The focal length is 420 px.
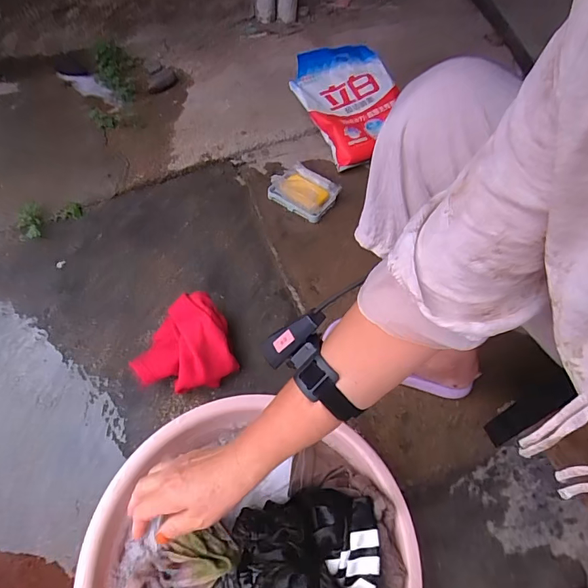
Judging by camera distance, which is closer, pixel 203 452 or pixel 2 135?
pixel 203 452

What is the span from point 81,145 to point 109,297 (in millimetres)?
440

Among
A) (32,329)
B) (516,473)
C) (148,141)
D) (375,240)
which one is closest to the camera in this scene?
(375,240)

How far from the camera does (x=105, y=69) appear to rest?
1.159 m

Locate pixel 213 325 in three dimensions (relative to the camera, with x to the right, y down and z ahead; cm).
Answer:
(-12.7, 5.0, 66.8)

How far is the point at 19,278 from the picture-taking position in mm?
790

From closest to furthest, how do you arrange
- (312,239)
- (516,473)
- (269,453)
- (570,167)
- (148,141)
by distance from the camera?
(570,167)
(269,453)
(516,473)
(312,239)
(148,141)

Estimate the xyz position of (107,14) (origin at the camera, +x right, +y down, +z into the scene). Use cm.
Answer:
(-54.4, -81.3, 123.4)

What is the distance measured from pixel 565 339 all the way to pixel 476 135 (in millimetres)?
196

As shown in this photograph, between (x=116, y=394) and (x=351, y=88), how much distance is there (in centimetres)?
89.0

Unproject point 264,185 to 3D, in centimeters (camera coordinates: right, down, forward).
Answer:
(-6.8, -24.8, 97.0)

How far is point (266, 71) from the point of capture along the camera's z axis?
1.272 metres

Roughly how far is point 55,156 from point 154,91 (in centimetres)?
34.5

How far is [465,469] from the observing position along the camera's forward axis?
63.4 cm

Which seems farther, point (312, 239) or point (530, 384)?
point (312, 239)

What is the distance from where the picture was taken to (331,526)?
0.450 m

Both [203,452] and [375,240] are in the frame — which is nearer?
[203,452]

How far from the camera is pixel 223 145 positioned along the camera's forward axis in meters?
1.023

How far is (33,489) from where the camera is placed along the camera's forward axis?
59.3 cm

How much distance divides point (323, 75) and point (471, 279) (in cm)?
97.0

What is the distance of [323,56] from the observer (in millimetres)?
1070

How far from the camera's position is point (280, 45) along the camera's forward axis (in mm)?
1357

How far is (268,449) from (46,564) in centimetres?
39.0
